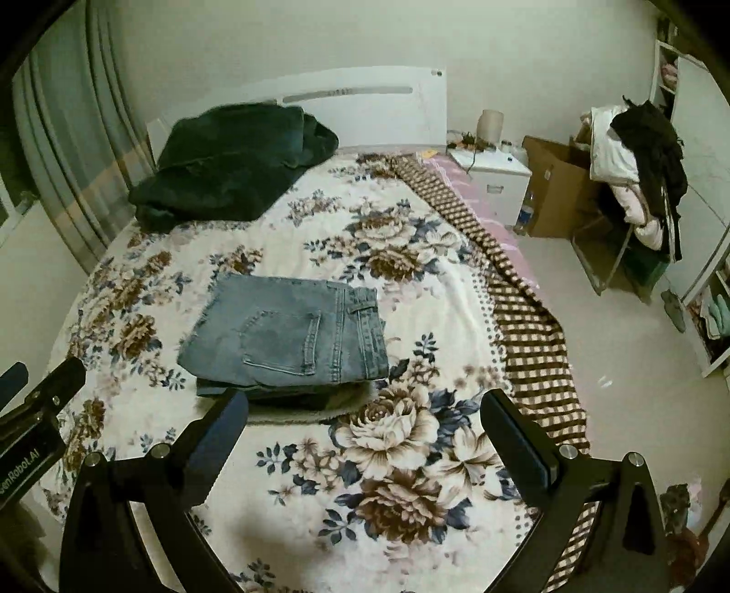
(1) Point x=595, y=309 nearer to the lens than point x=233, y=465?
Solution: no
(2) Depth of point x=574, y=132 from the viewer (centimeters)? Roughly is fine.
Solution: 134
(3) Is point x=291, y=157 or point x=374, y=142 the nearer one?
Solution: point x=291, y=157
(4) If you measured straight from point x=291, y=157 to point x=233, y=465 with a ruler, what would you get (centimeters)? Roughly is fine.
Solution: 127
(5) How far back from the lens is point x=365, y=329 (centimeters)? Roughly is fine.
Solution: 46
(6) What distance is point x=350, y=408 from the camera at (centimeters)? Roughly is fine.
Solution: 54
